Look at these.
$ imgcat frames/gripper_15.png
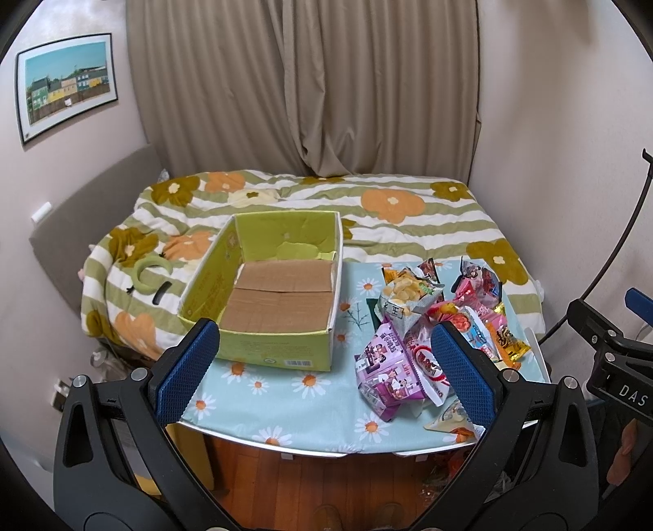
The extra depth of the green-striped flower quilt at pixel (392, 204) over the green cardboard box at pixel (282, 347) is 29.9 in.
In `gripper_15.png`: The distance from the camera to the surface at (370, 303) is 19.6 in.
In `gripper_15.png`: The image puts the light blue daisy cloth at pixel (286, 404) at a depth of 13.4 in.
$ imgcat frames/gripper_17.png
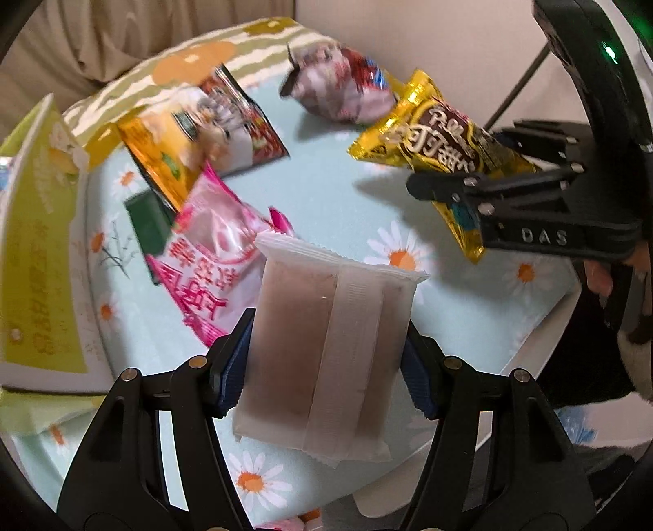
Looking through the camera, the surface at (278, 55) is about 23.4 in away.
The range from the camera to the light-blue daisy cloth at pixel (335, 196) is 7.9 in.
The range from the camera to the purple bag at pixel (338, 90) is 7.2 in.
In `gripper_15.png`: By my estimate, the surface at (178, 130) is 49.5 in from the camera.
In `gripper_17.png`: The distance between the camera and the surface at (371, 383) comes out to 3.3 in.
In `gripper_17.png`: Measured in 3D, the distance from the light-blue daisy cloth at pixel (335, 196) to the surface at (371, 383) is 5.9 in.
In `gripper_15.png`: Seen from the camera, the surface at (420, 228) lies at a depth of 39.3 in.
